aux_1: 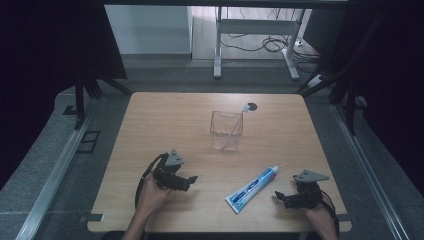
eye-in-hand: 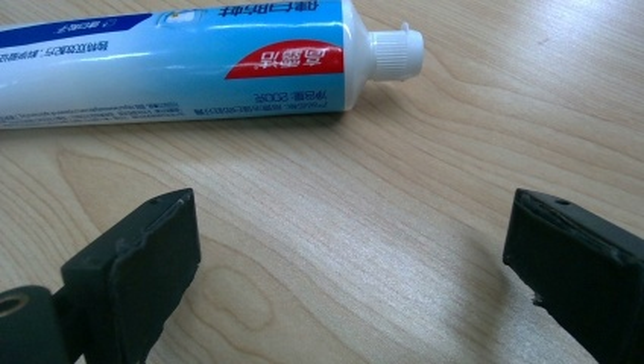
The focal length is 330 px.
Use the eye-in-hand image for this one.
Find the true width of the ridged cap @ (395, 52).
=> 0.7 in
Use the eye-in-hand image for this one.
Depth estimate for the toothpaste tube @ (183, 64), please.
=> 4.1 in
